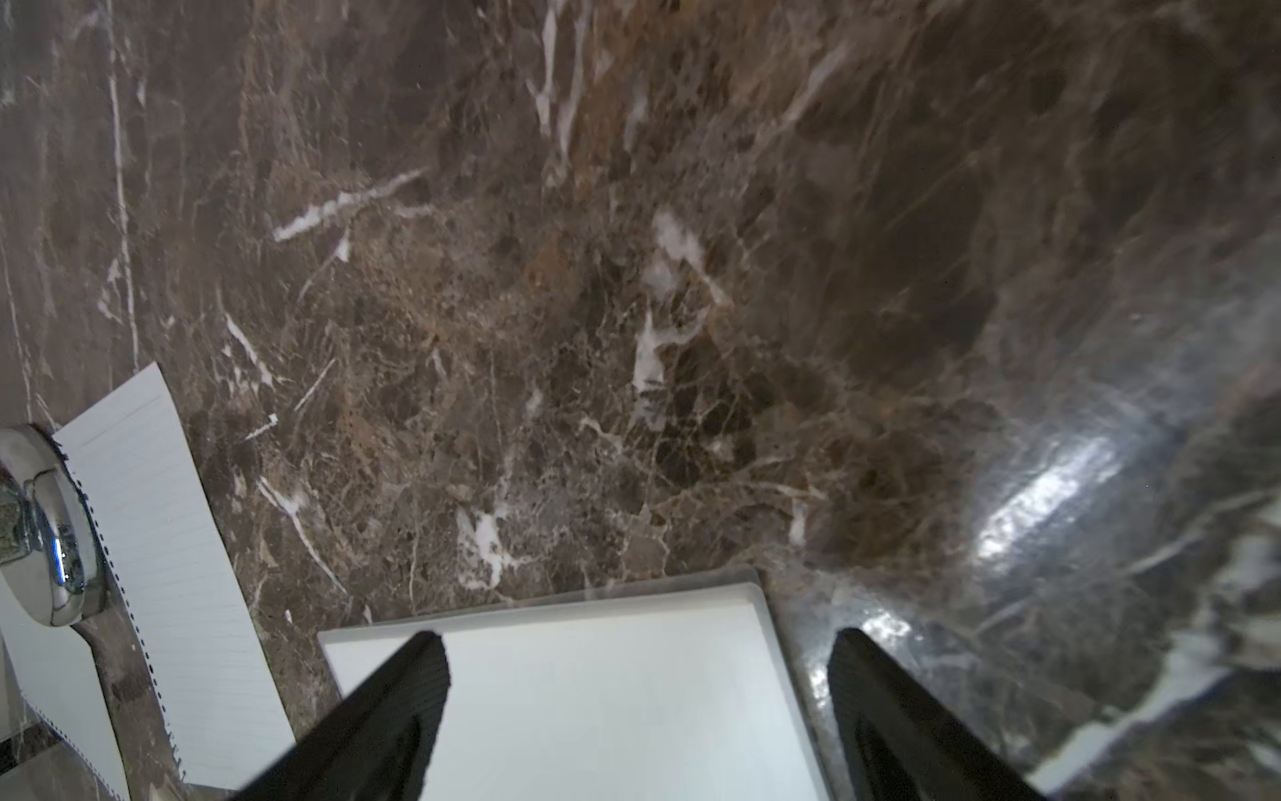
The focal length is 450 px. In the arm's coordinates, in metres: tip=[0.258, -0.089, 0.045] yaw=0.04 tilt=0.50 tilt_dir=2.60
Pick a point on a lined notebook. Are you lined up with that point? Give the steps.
Lined notebook: at (131, 465)
Going straight down, the gripper lands at: (694, 566)
Offset right in the picture ≈ -0.353 m
Offset up in the picture ≈ -0.024 m (as if seen from straight overhead; perspective puts the point's pixel above the landing spot)
Picture right, in the arm's axes = (cos(yaw), sin(yaw)) = (cos(0.04), sin(0.04)) = (0.999, 0.040)
Picture up, in the arm's axes = (-sin(yaw), cos(yaw)) = (-0.040, 0.999)
Move = offset right * picture right + offset up * picture up = -0.353 * (0.999, 0.040) + (-0.024) * (-0.040, 0.999) = (-0.352, -0.038) m
Target = tip + move = (0.258, -0.089) + (-0.352, -0.038) = (-0.094, -0.127) m
Distance to move = sqrt((-0.352)^2 + (-0.038)^2) = 0.354 m
Lined up (within 0.02 m)? 0.354 >= 0.02, so no
